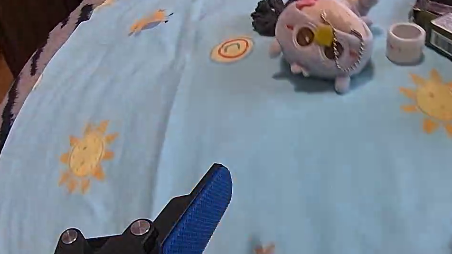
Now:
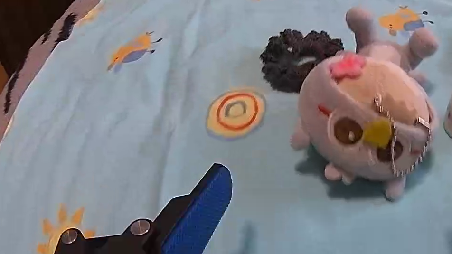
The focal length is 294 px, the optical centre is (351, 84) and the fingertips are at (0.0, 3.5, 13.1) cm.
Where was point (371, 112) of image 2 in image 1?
[319, 23]
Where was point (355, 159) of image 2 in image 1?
[310, 56]
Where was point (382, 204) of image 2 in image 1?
[333, 96]
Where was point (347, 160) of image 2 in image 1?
[305, 58]
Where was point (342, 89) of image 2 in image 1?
[301, 11]
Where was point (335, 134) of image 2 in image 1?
[297, 40]
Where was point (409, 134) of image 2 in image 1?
[346, 39]
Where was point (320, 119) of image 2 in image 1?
[287, 32]
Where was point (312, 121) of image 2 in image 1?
[283, 35]
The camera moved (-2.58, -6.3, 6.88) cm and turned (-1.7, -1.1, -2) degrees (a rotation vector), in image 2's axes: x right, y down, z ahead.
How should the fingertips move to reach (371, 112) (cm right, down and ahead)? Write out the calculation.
Match in image 1: (319, 23)
Lens distortion: small
Without the rotation = (319, 23) rotated by (1.7, 1.1, 2) degrees = (327, 13)
Parallax in y = 13 - 112 = -99 px
Pixels from centre = 13 - 84 = -71 px
Depth = (focal length × move down - pixels from centre × move ahead) / parallax = (294 × (-6.3) - (-71) × 6.88) / (-99) = (-1852.2 - (-488.48)) / (-99) = -1363.72 / (-99) = 13.8 cm
Right of the camera = (x - centre x) × depth / focal length = (371 - 351) × 13.8 / 294 = 0.9 cm
Down from the camera = (y - centre y) × depth / focal length = (112 - 84) × 13.8 / 294 = 1.3 cm
From the fingertips = (right, down, depth) - fingertips = (0.9, 1.3, 13.8) - (0.0, 3.5, 13.1) = (0.9, -2.2, 0.7) cm
Is that point where the fingertips would close? no
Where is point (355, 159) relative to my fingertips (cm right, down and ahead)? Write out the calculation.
Match in image 1: (310, 56)
Lens distortion: small
Without the rotation = (310, 56) rotated by (1.7, 1.1, 2) degrees = (317, 46)
Parallax in y = 46 - 159 = -113 px
Pixels from centre = 46 - 84 = -38 px
Depth = (focal length × move down - pixels from centre × move ahead) / parallax = (294 × (-6.3) - (-38) × 6.88) / (-113) = (-1852.2 - (-261.44)) / (-113) = -1590.76 / (-113) = 14.1 cm
Right of the camera = (x - centre x) × depth / focal length = (355 - 351) × 14.1 / 294 = 0.2 cm
Down from the camera = (y - centre y) × depth / focal length = (159 - 84) × 14.1 / 294 = 3.6 cm
From the fingertips = (right, down, depth) - fingertips = (0.2, 3.6, 14.1) - (0.0, 3.5, 13.1) = (0.2, 0.1, 1.0) cm
Is that point where the fingertips would close? maybe
